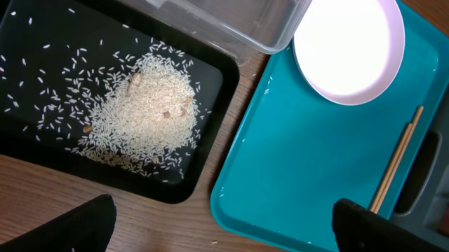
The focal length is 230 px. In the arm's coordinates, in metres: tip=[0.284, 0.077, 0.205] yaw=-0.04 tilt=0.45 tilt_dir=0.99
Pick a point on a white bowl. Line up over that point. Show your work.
White bowl: pixel (349, 37)
Spot straight below the gripper: (185, 140)
Offset right in the picture ≈ 0.246 m
Offset up in the picture ≈ 0.154 m
Picture right, in the arm's axes = (cos(yaw), sin(yaw)) = (cos(-0.04), sin(-0.04)) = (0.999, -0.040)
Picture up, in the arm's axes = (-sin(yaw), cos(yaw)) = (0.040, 0.999)
Move = offset right × picture right + offset up × picture up = 0.246 × (0.999, -0.040) + 0.154 × (0.040, 0.999) = (0.252, 0.144) m
Goal = tip + move = (0.284, 0.077) + (0.252, 0.144) = (0.536, 0.221) m
Distance to move = √(0.252² + 0.144²) = 0.290 m
Lined up to begin with (within 0.02 m)? 0.290 ≥ 0.02, so no
